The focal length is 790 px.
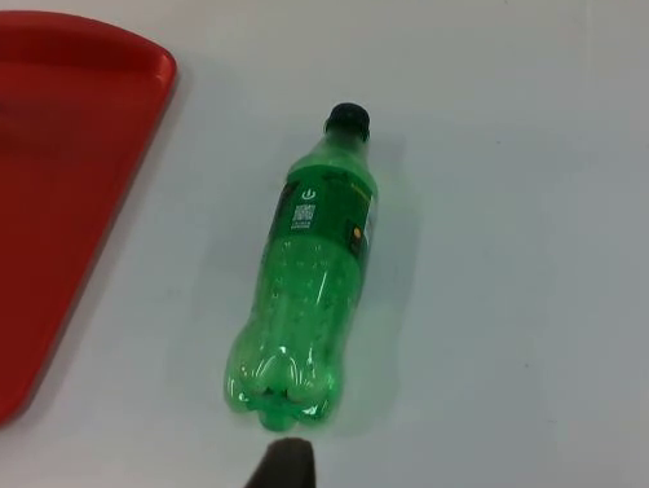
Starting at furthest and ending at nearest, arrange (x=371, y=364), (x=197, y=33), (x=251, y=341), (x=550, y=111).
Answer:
(x=197, y=33)
(x=550, y=111)
(x=371, y=364)
(x=251, y=341)

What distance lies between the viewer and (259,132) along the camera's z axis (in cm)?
60.8

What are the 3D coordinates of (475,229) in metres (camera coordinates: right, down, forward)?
(0.102, -0.010, 0.531)

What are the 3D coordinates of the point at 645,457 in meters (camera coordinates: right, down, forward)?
(0.171, 0.114, 0.413)

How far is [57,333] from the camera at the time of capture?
47.7cm

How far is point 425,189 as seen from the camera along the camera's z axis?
0.560 m

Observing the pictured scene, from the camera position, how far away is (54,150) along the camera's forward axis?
1.966 ft

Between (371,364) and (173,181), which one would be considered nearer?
(371,364)

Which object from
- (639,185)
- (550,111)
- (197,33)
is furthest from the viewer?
(197,33)

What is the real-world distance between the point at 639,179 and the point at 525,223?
9.5 centimetres

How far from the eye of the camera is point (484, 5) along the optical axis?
717mm

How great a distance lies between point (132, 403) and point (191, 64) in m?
0.328

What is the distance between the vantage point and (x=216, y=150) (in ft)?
1.957

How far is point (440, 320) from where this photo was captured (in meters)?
0.480

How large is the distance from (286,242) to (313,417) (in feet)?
0.331

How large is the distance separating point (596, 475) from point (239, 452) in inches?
7.47

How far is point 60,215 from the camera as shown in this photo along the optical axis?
553 millimetres

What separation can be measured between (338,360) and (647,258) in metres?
0.221

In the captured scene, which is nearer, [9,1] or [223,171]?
[223,171]

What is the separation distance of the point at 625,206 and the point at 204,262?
0.945 feet

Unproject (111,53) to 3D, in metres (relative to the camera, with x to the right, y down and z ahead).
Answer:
(-0.172, -0.154, 0.656)

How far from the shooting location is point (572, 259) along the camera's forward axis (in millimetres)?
509
